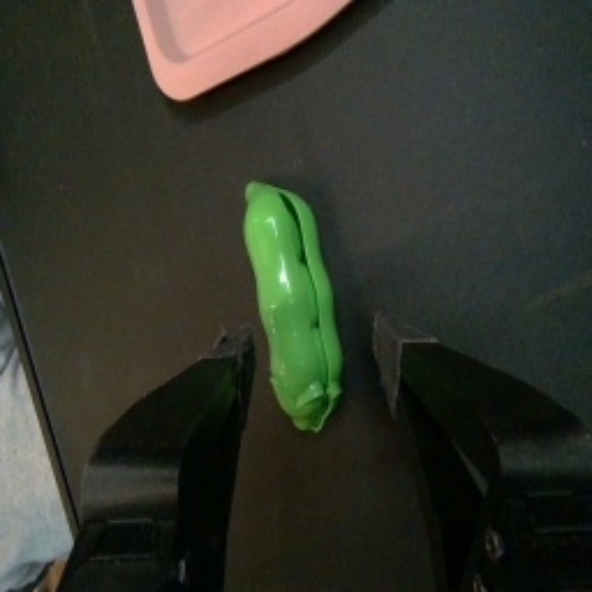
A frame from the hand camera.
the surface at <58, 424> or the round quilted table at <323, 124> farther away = Not in frame.
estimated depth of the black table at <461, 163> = 14.2 centimetres.
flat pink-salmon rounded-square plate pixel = <220, 40>
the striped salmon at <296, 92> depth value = No striped salmon in this image.
